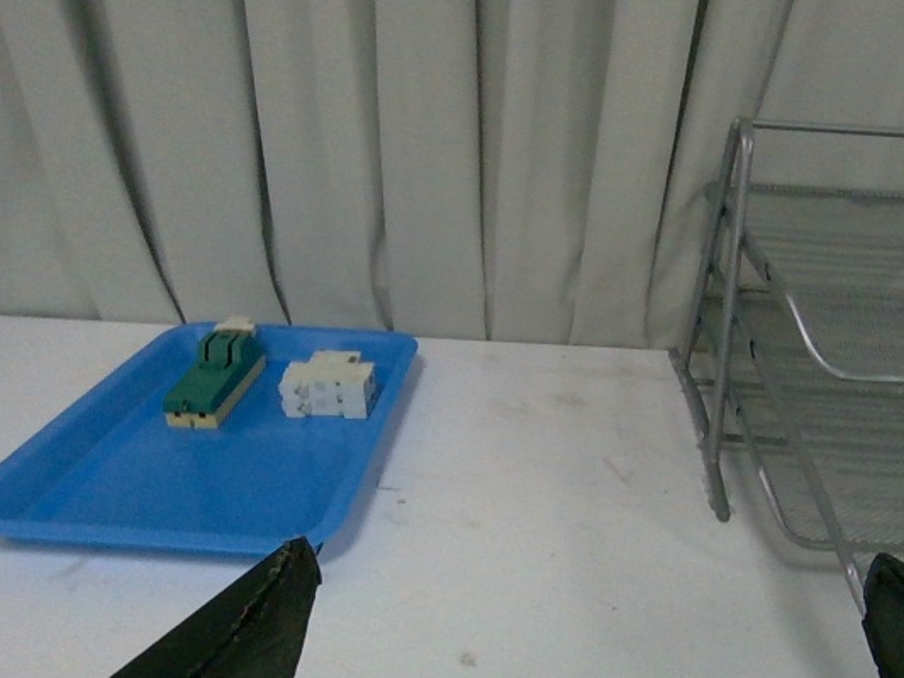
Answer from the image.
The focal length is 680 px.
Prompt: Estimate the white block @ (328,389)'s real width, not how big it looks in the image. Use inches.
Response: I'd estimate 3.2 in.

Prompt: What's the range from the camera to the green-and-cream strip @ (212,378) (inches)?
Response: It's roughly 23.9 in from the lens.

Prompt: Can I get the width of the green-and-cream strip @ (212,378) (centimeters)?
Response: 5.4 cm or so.

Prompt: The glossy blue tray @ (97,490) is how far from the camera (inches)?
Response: Depth: 20.5 in.

